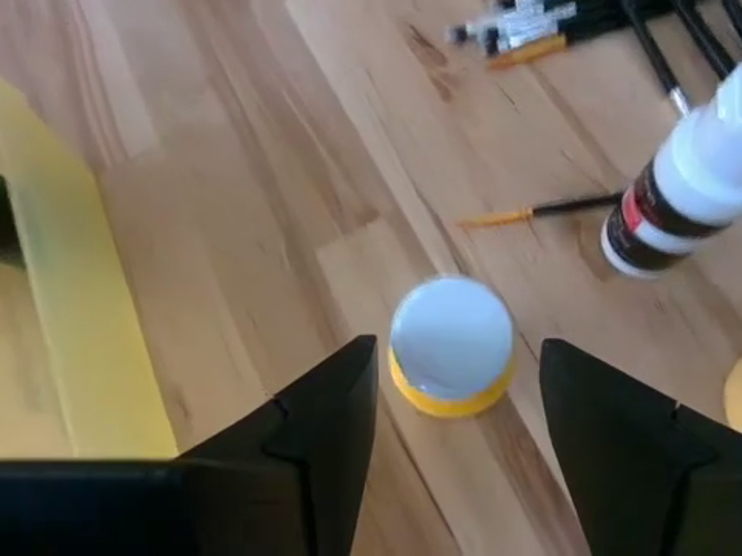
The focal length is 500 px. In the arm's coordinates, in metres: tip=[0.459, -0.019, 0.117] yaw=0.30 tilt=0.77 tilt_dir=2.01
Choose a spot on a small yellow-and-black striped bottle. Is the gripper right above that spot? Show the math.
Small yellow-and-black striped bottle: at (450, 348)
Going straight down, the gripper lands at: (465, 370)
Offset right in the picture ≈ -0.003 m
Offset up in the picture ≈ 0.004 m
Picture right, in the arm's axes = (cos(yaw), sin(yaw)) = (cos(0.30), sin(0.30)) = (0.955, 0.296)
Picture up, in the arm's axes = (-sin(yaw), cos(yaw)) = (-0.296, 0.955)
Move = offset right * picture right + offset up * picture up = -0.003 * (0.955, 0.296) + 0.004 * (-0.296, 0.955) = (-0.004, 0.003) m
New position = tip + move = (0.459, -0.019) + (-0.004, 0.003) = (0.455, -0.016) m
Distance to move = sqrt((-0.004)^2 + 0.003^2) = 0.005 m
Lined up (within 0.02 m)? 0.005 < 0.02, so yes
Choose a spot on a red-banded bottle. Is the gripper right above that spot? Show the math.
Red-banded bottle: at (710, 172)
Going straight down, the gripper lands at: (465, 370)
Offset right in the picture ≈ 0.067 m
Offset up in the picture ≈ 0.056 m
Picture right, in the arm's axes = (cos(yaw), sin(yaw)) = (cos(0.30), sin(0.30)) = (0.955, 0.296)
Picture up, in the arm's axes = (-sin(yaw), cos(yaw)) = (-0.296, 0.955)
Move = offset right * picture right + offset up * picture up = 0.067 * (0.955, 0.296) + 0.056 * (-0.296, 0.955) = (0.047, 0.073) m
New position = tip + move = (0.459, -0.019) + (0.047, 0.073) = (0.506, 0.054) m
Distance to move = sqrt(0.047^2 + 0.073^2) = 0.087 m
Lined up (within 0.02 m)? 0.087 >= 0.02, so no
